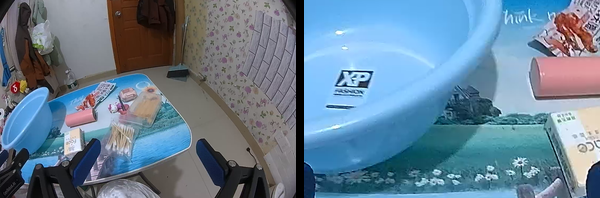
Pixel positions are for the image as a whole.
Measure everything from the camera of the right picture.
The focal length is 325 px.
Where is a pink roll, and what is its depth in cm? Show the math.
Location: (581, 76)
Endpoints: (579, 56), (580, 98)
Span in pixels = √((580 - 579)² + (98 - 56)²) = 42 px
Actual span ≈ 3.6 cm
Depth = focal length · actual span / span in pixels = 325 · 3.6 / 42 = 27.9 cm
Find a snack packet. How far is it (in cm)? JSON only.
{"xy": [583, 22], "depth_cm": 36.0}
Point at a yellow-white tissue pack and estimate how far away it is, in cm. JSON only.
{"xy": [591, 149], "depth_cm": 21.0}
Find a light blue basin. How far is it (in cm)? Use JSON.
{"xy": [341, 48], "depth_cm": 33.1}
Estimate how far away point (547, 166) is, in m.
0.228
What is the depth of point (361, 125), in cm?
13.7
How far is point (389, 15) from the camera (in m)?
0.333
